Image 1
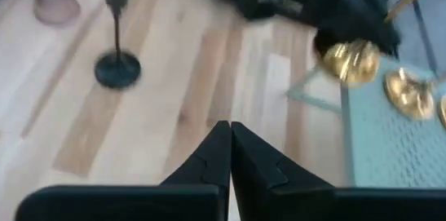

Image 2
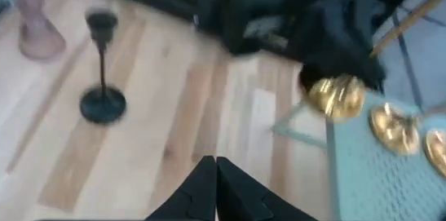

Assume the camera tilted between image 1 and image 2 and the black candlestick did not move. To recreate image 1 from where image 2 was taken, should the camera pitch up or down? Down
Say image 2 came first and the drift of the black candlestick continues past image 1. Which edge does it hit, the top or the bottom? The top
